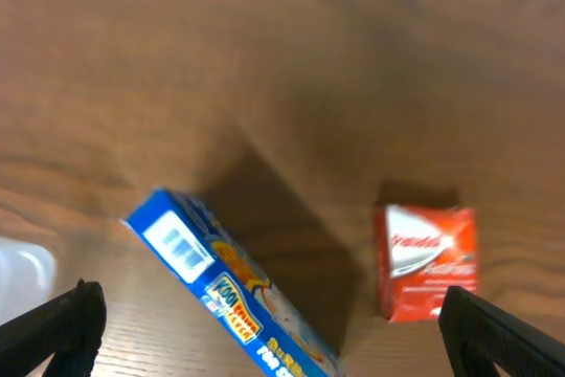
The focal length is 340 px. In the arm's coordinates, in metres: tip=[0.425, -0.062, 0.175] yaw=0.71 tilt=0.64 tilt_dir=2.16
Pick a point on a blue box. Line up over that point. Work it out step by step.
Blue box: pixel (178, 228)
Where the gripper would land: (256, 284)
Error right in the image ≈ -0.043 m
Error up in the image ≈ 0.029 m
Image right, in the arm's axes = (cos(yaw), sin(yaw)) = (cos(0.71), sin(0.71)) = (0.758, 0.652)
Image up, in the arm's axes = (-sin(yaw), cos(yaw)) = (-0.652, 0.758)
Move = error right · image right + error up · image up = -0.043 · (0.758, 0.652) + 0.029 · (-0.652, 0.758) = (-0.052, -0.006) m
Target = tip + move = (0.425, -0.062) + (-0.052, -0.006) = (0.373, -0.068) m
Distance to move = √((-0.052)² + (-0.006)²) = 0.052 m
Lined up already (within 0.02 m)? 0.052 ≥ 0.02, so no
